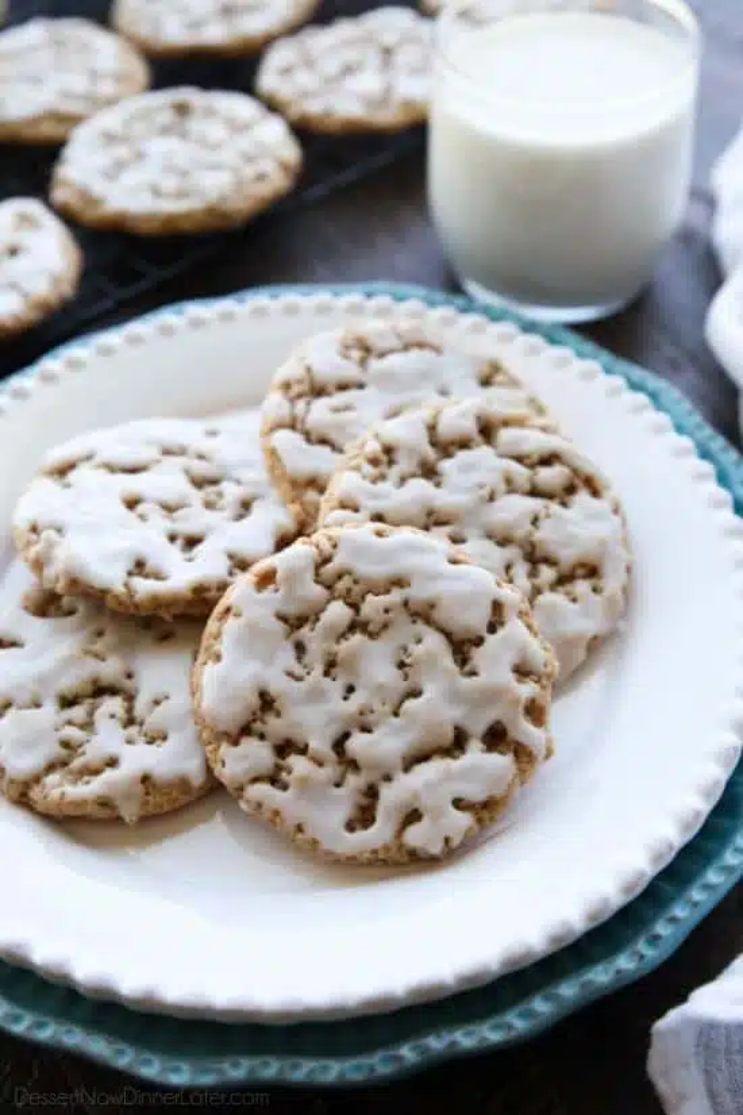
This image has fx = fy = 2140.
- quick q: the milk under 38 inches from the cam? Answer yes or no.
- yes
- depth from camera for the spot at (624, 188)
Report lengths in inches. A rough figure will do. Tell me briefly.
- The spot at (624, 188) appears at a camera distance of 25 inches.
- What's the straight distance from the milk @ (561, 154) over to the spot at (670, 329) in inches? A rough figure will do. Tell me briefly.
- The straight-line distance between the milk @ (561, 154) and the spot at (670, 329) is 3 inches.
